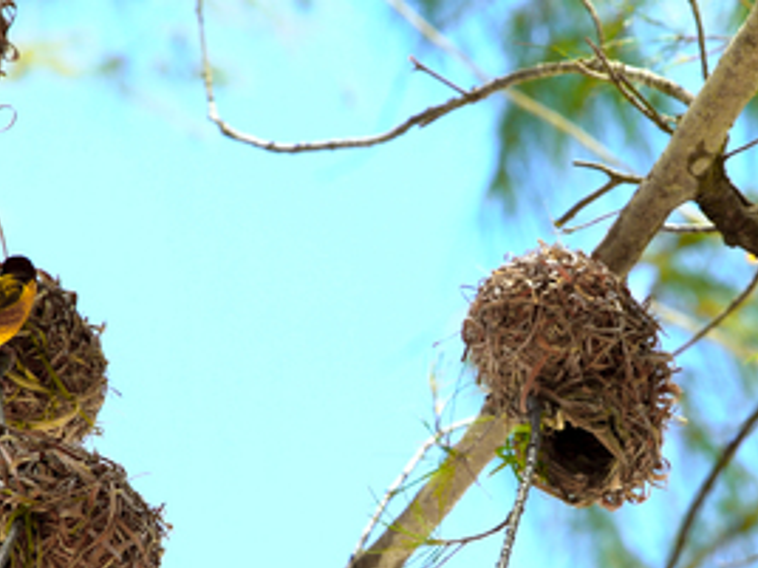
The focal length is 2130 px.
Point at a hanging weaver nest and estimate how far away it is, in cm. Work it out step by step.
Location: (575, 374)
Endpoints: (519, 258), (637, 501)
Span in the image = sqrt((637 - 519)^2 + (501 - 258)^2) = 270 px
True span ≈ 18.0 cm
Depth = focal length * true span / span in the image = 2130 * 18.0 / 270 = 142.0 cm
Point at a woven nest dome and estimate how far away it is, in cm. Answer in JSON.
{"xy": [49, 555], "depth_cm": 144.6}
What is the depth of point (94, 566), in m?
1.46
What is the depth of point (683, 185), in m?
1.50
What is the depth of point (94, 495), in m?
1.45
